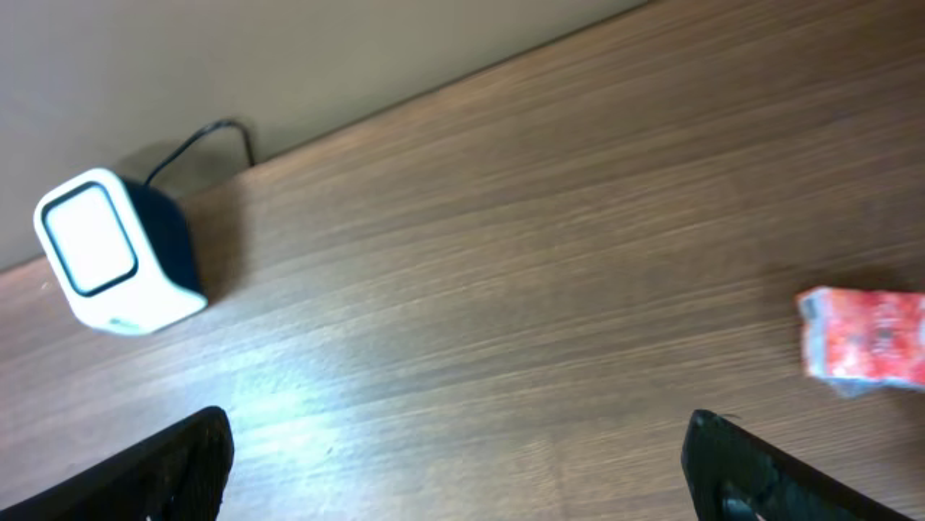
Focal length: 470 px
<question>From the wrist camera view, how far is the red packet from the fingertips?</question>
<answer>Approximately 283 mm</answer>
